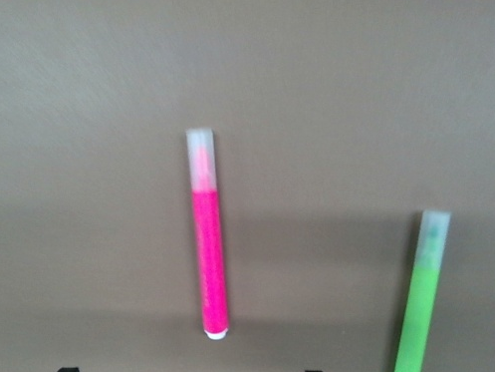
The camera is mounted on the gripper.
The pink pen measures 1.6cm across.
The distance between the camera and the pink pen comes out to 24.0cm.
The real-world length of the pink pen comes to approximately 13.5cm.
